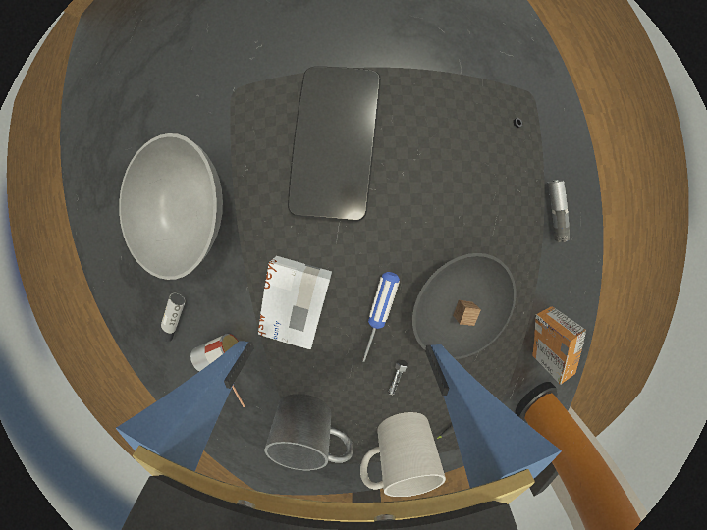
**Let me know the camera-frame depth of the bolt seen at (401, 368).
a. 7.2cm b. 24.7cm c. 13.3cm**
b

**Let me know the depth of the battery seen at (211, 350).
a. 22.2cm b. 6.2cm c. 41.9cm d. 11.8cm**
a

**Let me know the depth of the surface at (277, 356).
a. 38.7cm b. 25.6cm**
b

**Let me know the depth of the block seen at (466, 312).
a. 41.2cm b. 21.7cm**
b

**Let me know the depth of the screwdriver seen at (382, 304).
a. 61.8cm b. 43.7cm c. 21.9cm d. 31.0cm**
c

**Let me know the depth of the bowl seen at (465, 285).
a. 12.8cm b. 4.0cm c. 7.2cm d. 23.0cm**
d

